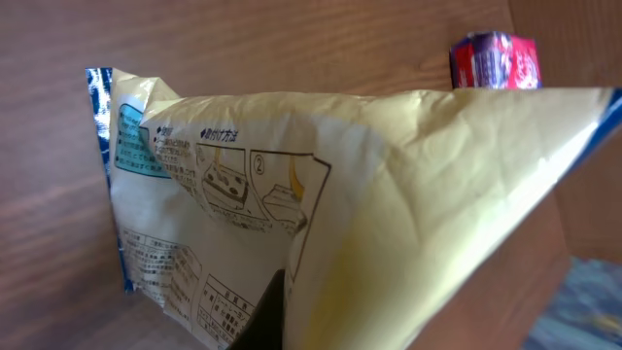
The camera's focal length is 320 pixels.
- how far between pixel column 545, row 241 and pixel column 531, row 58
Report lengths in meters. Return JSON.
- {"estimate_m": 0.290}
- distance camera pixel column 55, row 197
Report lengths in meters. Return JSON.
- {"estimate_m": 0.187}
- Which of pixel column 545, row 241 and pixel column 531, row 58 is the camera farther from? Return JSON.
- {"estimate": "pixel column 545, row 241"}
